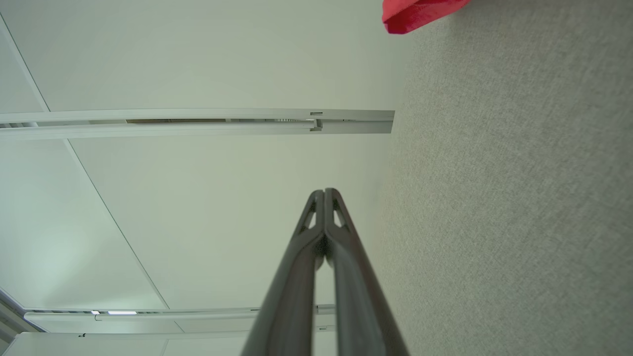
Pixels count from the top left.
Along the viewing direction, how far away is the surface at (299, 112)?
707 millimeters

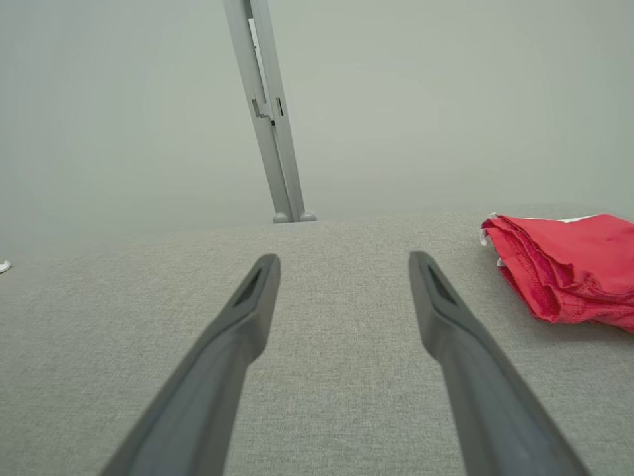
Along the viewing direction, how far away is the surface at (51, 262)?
485 millimeters

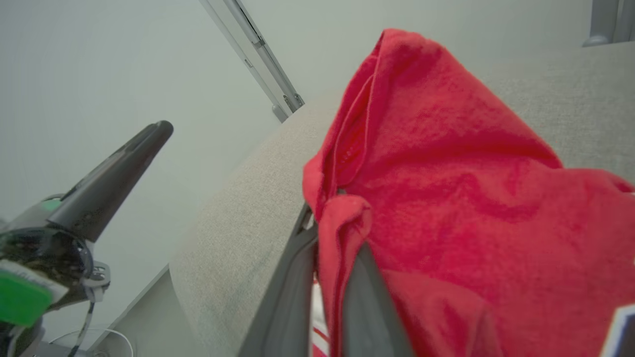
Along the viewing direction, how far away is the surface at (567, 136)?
189 millimeters

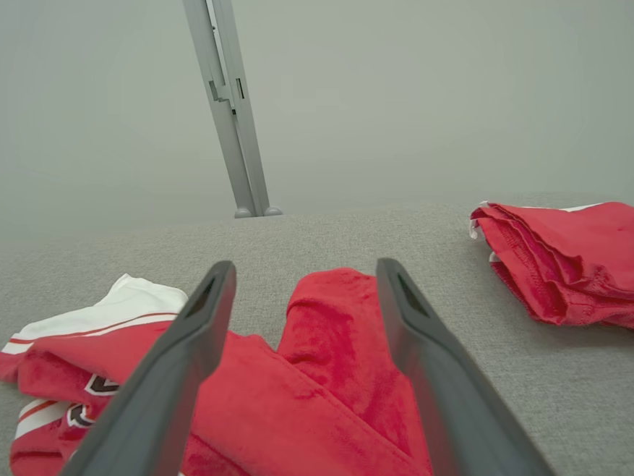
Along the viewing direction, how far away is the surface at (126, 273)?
365 millimeters

